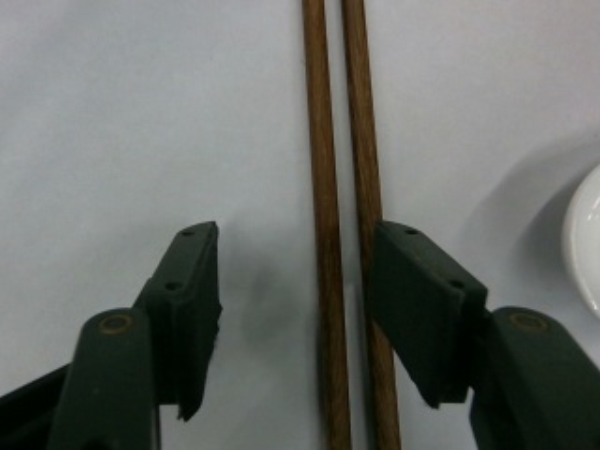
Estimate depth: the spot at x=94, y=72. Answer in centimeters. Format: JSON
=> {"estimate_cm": 10.7}
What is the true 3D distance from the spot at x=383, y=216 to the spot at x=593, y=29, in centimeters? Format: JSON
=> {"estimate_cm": 7.9}
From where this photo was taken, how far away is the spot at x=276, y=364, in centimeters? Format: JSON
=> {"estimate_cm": 11.7}
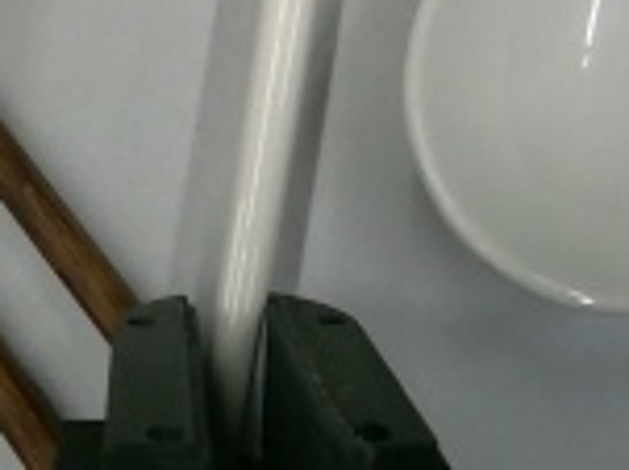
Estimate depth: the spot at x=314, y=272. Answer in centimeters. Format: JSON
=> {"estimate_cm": 11.2}
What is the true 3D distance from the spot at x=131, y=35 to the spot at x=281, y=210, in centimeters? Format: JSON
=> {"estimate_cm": 2.9}
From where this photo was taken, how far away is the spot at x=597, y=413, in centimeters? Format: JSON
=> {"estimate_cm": 11.8}
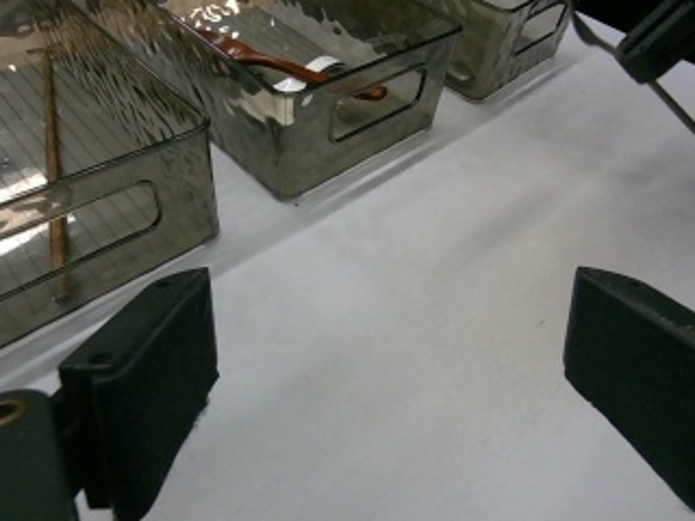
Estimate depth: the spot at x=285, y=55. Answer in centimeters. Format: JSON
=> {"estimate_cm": 40.9}
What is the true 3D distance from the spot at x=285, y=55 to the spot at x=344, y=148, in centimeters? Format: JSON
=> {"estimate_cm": 16.2}
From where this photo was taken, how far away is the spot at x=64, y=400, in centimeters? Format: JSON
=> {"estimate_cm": 6.7}
